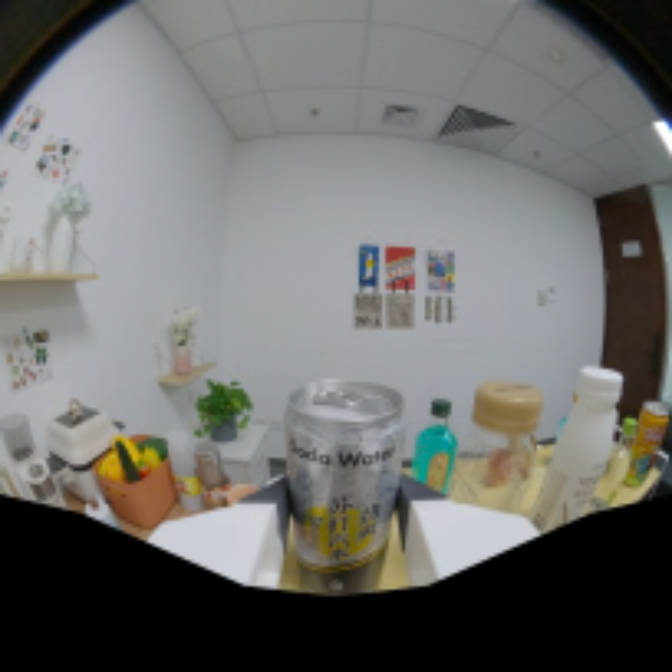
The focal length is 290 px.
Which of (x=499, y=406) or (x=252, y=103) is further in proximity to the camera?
(x=252, y=103)

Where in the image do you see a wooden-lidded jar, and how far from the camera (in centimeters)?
[505, 426], 11.5 centimeters

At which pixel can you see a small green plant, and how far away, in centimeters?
[222, 406], 123.1 centimeters

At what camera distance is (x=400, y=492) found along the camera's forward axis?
106 mm

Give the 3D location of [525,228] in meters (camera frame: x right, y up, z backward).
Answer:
(1.535, 0.873, -1.840)

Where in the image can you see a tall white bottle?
(584, 436)

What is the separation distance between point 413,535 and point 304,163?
216.7 cm

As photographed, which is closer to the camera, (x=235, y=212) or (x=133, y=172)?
(x=133, y=172)

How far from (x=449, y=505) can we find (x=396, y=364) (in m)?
1.923

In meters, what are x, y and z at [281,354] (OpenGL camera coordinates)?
(-0.373, -0.125, -1.951)

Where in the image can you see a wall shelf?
(41, 275)

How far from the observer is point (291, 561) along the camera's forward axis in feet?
0.507

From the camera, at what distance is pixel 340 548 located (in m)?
0.097

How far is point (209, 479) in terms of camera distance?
0.542 m

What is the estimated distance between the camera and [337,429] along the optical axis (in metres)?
0.090

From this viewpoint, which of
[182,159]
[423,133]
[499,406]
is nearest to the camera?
[499,406]

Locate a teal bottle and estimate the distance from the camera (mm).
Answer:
(436,452), 225 mm

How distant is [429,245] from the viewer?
1862 millimetres

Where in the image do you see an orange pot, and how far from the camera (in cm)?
(133, 489), 41.9 cm

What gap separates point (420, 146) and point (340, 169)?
65.8cm

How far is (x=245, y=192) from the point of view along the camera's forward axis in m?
1.808

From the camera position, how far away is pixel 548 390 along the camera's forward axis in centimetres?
200.3

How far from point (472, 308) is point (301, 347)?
4.120 ft
